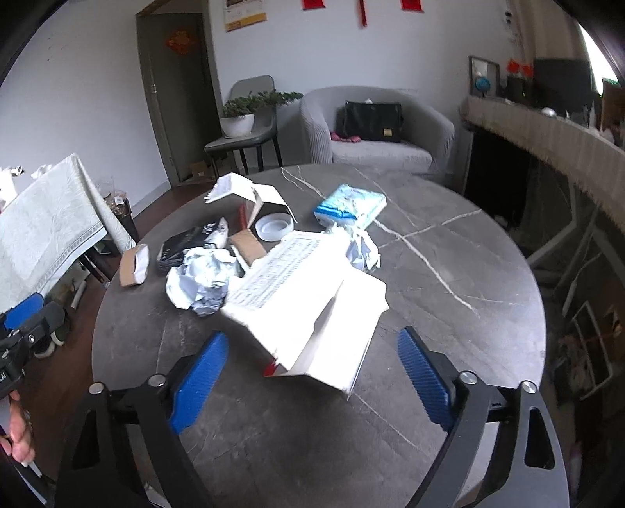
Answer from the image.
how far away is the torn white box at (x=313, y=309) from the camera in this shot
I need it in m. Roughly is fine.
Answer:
0.12
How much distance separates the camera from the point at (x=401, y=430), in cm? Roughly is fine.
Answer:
10
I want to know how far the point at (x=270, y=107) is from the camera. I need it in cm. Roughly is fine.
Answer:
130
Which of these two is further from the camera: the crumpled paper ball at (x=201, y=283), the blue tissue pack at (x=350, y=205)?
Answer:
blue tissue pack
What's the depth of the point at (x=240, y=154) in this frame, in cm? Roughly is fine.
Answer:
162
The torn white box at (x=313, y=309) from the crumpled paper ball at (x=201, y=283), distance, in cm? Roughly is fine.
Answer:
9
